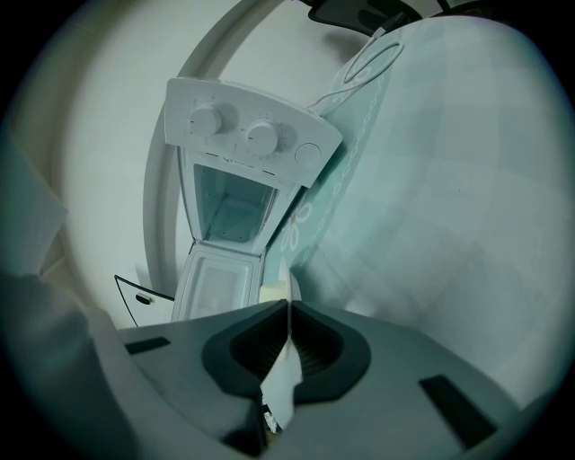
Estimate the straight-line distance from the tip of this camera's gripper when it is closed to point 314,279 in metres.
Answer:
0.08

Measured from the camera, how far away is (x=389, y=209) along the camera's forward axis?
0.317 ft

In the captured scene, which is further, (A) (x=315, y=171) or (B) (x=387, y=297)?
(A) (x=315, y=171)

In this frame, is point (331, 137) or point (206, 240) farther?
point (206, 240)

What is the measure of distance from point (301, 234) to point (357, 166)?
14.5cm

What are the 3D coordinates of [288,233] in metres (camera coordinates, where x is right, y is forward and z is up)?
(0.000, 0.312, -0.003)

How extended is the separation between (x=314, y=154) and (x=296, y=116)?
5.5cm

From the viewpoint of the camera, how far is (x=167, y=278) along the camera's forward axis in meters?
0.91

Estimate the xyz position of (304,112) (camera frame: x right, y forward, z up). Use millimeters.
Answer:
(18, 128, 140)

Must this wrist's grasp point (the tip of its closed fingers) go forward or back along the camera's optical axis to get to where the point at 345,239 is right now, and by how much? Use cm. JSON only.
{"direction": "forward", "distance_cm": 3.3}

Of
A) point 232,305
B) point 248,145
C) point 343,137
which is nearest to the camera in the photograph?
point 248,145

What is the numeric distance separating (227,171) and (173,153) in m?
0.79

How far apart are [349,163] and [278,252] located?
0.875 ft

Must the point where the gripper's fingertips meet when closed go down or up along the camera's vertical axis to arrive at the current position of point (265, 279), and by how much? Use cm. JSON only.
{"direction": "down", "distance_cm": 9.8}

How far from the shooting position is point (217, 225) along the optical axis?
1.528ft

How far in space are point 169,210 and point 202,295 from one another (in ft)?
2.45

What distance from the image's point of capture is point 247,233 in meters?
0.50

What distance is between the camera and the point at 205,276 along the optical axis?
1.220 feet

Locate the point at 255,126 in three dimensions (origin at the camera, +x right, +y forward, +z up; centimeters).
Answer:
(-3.8, 12.9, 12.0)

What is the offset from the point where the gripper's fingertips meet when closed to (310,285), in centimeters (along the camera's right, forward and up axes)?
(3.7, 7.3, -2.1)

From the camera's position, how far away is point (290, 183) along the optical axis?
0.25m

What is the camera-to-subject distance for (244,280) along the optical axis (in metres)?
0.42

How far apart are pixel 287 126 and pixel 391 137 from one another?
0.380 ft

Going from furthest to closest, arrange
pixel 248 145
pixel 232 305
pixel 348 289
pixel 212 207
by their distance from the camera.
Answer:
pixel 212 207
pixel 232 305
pixel 248 145
pixel 348 289

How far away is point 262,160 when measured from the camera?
0.18 m

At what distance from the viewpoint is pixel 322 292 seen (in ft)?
0.50

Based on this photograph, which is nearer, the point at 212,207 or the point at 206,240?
the point at 206,240
